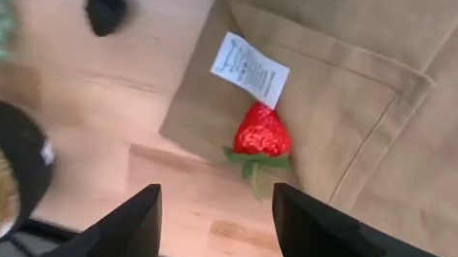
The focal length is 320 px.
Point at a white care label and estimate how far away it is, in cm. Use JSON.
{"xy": [242, 65], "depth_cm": 18.3}
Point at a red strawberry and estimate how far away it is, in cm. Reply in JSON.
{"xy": [261, 142], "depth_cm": 18.0}
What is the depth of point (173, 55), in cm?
19.2
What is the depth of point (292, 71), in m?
0.177
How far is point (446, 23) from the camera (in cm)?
15.2
